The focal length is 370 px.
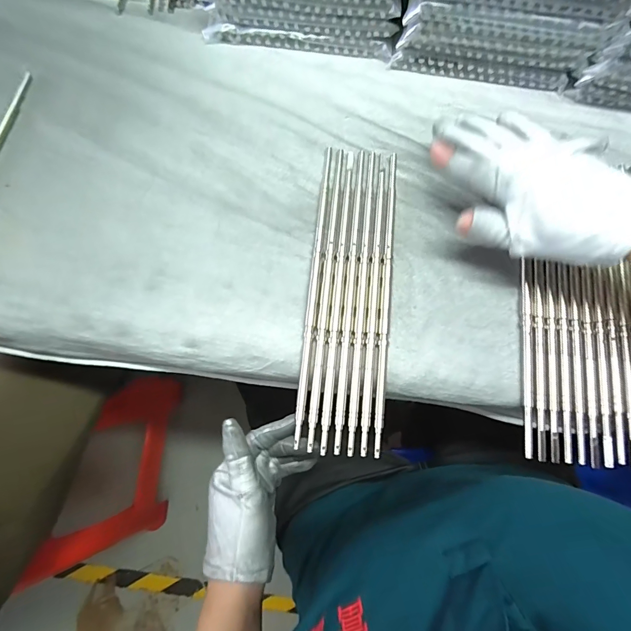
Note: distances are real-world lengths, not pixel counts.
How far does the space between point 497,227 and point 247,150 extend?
227 millimetres

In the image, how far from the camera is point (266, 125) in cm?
34.9

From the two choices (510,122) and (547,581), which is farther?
(510,122)

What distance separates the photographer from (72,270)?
1.018 ft

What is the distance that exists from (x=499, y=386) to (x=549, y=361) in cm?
4.6

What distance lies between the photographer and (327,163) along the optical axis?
0.339 meters

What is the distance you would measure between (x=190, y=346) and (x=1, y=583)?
0.406 m

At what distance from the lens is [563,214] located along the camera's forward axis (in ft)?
0.807

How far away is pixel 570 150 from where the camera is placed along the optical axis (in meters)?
0.271

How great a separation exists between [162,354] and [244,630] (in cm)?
21.9

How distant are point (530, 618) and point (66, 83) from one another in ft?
1.755

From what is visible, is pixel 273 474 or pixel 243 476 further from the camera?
pixel 273 474

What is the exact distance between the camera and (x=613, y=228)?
0.230m

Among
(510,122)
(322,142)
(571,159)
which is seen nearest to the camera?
(571,159)

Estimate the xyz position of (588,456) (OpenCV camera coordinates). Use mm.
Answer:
(205, 106, 275)

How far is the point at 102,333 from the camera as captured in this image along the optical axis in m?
0.295

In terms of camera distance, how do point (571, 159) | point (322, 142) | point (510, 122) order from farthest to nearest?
point (322, 142), point (510, 122), point (571, 159)

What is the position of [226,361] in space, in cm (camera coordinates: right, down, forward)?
(-7.2, 3.7, 29.7)

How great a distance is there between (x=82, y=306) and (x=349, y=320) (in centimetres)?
21.9

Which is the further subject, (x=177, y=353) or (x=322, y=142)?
(x=322, y=142)

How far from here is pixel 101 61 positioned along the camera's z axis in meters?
0.365

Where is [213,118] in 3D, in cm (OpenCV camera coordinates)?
(-9.7, -18.7, 34.9)

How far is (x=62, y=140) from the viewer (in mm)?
340
